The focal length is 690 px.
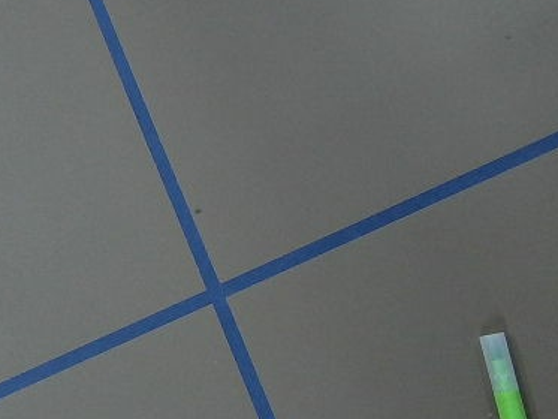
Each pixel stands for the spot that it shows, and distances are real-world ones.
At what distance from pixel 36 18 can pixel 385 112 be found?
0.918 ft

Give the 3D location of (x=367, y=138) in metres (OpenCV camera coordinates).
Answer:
(0.062, -0.050, 0.488)

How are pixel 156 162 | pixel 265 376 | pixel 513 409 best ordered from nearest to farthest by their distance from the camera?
pixel 513 409 < pixel 265 376 < pixel 156 162

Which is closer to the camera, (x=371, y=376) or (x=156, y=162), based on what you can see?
(x=371, y=376)

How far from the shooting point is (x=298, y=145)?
1.614 feet

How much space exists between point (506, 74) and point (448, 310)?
16.9cm

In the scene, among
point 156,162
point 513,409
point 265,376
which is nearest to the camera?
point 513,409

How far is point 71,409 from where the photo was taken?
47.1cm

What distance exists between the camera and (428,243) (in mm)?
469

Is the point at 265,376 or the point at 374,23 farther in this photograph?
the point at 374,23

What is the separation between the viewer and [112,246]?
49.1cm

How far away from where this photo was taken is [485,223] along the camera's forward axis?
46.7 centimetres

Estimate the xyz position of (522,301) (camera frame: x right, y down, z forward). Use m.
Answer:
(0.157, 0.059, 0.455)

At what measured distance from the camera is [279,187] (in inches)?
19.18

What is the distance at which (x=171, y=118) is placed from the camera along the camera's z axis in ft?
1.66

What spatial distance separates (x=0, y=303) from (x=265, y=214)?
0.656ft

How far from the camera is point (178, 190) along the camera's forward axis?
1.623 ft

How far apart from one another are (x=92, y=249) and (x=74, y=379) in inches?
3.56

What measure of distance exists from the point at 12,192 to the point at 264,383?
23.1 cm

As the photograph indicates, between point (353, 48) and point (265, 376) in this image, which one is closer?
point (265, 376)

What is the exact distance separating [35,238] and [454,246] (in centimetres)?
29.5

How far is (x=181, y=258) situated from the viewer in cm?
48.4

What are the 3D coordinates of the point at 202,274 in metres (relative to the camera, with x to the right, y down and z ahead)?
(-0.053, 0.045, 0.481)
